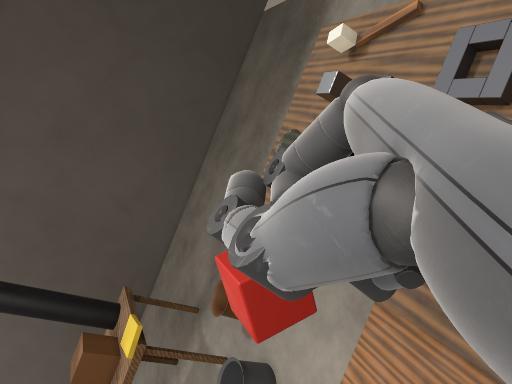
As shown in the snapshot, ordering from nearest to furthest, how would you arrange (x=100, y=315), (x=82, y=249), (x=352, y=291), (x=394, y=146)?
(x=394, y=146)
(x=352, y=291)
(x=100, y=315)
(x=82, y=249)

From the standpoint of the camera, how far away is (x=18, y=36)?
3.189 meters

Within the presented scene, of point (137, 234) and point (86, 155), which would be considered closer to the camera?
point (86, 155)

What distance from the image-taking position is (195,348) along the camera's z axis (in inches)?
112.16

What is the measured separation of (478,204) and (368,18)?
1020 millimetres

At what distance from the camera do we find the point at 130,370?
212.8 cm

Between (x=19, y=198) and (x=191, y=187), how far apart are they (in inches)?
61.15

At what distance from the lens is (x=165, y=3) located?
359.1 centimetres

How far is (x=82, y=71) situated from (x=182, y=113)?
3.131 feet

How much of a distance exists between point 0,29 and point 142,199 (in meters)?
1.827

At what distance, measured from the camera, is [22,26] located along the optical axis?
3186 mm

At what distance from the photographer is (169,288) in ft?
12.158

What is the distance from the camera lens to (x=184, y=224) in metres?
3.933

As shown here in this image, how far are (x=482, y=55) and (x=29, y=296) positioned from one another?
2.626 meters

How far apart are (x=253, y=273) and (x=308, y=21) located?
10.583ft

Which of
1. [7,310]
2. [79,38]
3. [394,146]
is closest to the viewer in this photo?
[394,146]

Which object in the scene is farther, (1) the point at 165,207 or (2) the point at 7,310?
(1) the point at 165,207

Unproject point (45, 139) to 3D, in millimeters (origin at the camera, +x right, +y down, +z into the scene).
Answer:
(-1856, -463, 3422)

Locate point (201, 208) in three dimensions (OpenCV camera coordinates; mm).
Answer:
(-516, 156, 3672)

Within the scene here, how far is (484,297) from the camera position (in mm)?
60

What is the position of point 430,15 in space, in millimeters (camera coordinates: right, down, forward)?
(348, -352, 775)

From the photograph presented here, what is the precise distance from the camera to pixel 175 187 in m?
3.990

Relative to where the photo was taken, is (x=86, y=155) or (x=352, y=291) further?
(x=86, y=155)
